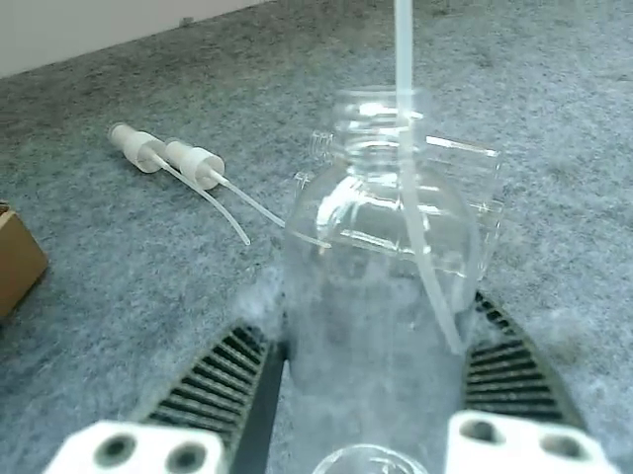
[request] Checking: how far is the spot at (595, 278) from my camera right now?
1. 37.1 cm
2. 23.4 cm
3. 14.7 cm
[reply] 2. 23.4 cm
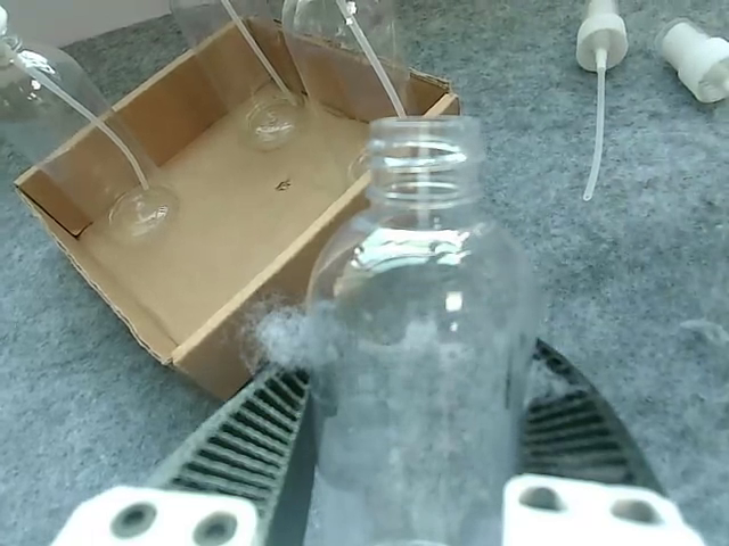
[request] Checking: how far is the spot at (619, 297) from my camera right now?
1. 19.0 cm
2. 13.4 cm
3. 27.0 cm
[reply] 1. 19.0 cm
